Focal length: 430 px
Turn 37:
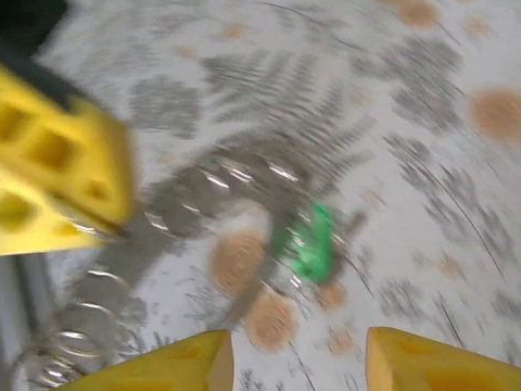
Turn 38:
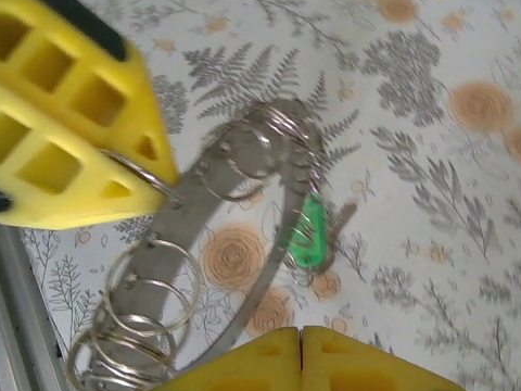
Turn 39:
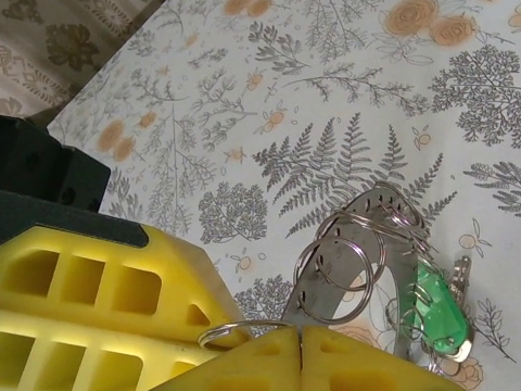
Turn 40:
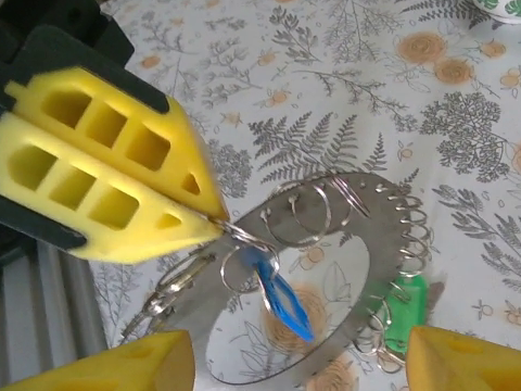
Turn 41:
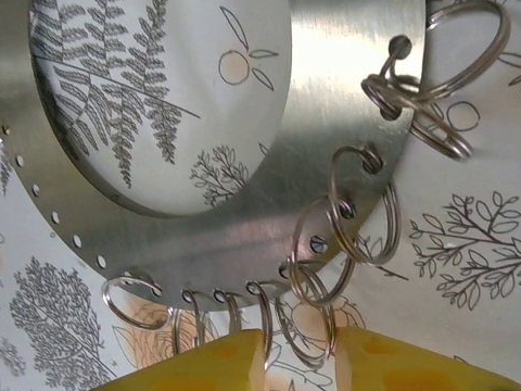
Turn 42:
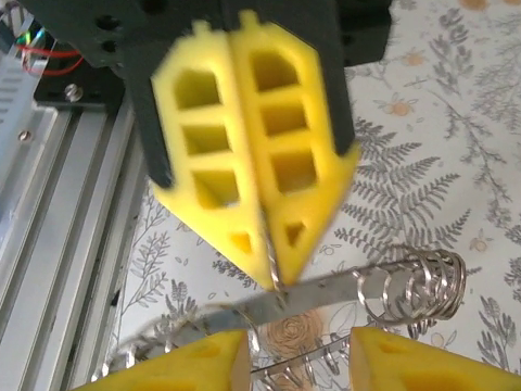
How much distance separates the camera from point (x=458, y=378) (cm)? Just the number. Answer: 6.8
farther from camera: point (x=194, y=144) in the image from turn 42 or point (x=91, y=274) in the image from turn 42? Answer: point (x=91, y=274) in the image from turn 42
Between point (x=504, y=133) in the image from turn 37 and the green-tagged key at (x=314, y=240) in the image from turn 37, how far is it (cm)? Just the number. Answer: 14.2
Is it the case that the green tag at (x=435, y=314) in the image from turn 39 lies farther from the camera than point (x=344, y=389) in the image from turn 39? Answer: Yes
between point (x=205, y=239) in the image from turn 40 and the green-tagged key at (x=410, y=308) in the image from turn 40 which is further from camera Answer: green-tagged key at (x=410, y=308) in the image from turn 40
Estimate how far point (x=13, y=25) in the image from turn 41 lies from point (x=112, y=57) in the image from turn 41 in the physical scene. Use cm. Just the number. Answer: 4.2
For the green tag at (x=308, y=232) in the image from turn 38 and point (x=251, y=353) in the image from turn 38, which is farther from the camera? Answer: green tag at (x=308, y=232) in the image from turn 38
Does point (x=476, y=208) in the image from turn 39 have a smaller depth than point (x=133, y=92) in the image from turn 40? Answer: No
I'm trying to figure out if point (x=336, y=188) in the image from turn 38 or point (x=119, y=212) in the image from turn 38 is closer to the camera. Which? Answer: point (x=119, y=212) in the image from turn 38
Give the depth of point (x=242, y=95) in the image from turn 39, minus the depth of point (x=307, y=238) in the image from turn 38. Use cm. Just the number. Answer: 13.6
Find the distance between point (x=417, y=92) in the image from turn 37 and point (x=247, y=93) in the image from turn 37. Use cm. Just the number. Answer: 12.2
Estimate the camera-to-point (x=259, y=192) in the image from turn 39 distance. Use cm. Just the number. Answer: 31.6
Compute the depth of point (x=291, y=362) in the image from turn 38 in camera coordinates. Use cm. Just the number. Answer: 7.4
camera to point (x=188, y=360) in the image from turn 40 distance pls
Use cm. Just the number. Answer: 9.2
